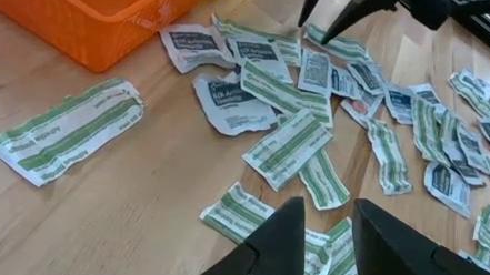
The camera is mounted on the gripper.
Would you need to subtract from the green-striped adhesive bandage packet seen at column 40, row 148's x-coordinate to reach the centre's x?
a. no b. yes
=> a
If someone looks at a mirrored copy of this photo, which side, right or left, should they search for the green-striped adhesive bandage packet seen at column 40, row 148?
a. left b. right
=> b
To drag the orange basket seen at column 105, row 17 toward the centre of the photo, which way should it be pulled, right or left?
a. left b. right
=> b
